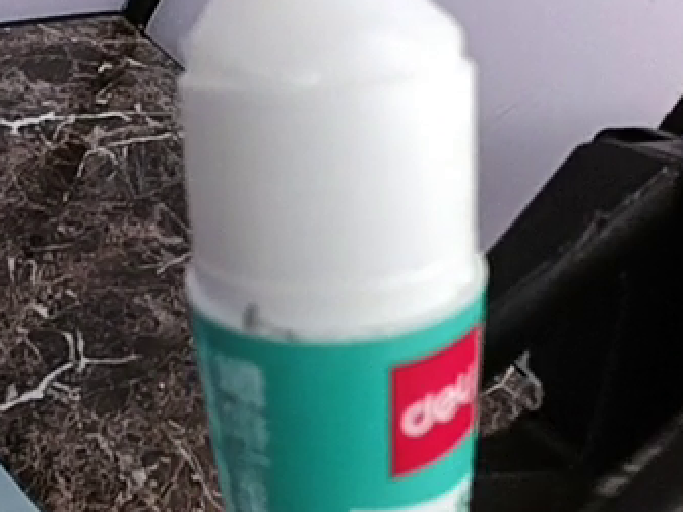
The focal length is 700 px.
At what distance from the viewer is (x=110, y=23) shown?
79.2cm

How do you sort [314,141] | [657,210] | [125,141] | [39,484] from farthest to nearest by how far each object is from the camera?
[125,141]
[39,484]
[657,210]
[314,141]

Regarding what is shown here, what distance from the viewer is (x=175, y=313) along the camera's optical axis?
528 millimetres

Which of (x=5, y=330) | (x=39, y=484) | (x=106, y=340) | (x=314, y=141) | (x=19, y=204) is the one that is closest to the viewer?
(x=314, y=141)

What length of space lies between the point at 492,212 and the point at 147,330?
433 millimetres

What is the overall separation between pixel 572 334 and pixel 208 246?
0.088 metres

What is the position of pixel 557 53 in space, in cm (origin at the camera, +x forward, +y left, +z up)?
(68.8, -22.7, 21.2)

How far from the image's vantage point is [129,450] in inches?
16.55

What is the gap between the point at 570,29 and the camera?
674mm

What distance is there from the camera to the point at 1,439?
37.2cm

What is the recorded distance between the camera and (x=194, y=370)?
0.498 metres

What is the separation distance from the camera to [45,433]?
1.288 feet

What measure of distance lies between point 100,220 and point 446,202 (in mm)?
546

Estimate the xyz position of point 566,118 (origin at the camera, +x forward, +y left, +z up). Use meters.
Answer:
(0.707, -0.238, 0.145)

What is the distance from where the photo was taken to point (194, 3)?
862 mm

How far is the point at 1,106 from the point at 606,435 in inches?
23.74

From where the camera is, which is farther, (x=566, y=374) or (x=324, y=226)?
(x=566, y=374)

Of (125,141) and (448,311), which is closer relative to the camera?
(448,311)

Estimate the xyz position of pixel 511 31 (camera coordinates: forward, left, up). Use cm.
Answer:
(70.1, -18.0, 23.8)

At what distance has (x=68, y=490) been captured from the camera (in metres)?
0.375

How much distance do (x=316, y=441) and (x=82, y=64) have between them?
736 mm

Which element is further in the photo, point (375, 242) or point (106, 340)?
point (106, 340)

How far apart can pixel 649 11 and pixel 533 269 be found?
64.9cm
